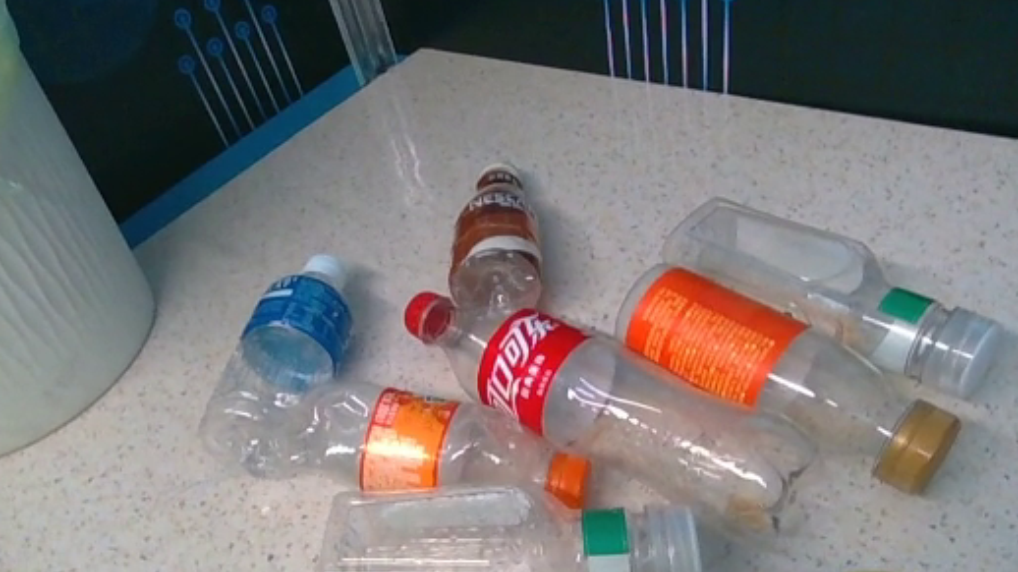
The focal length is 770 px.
**To end up at the brown bottle at (494, 276), should the orange-label bottle at (704, 331) be nudged left or right?
a: right
b: left**
b: left

**Is the orange-label bottle at (704, 331) over 9 cm across?
a: No
b: Yes**
a: No

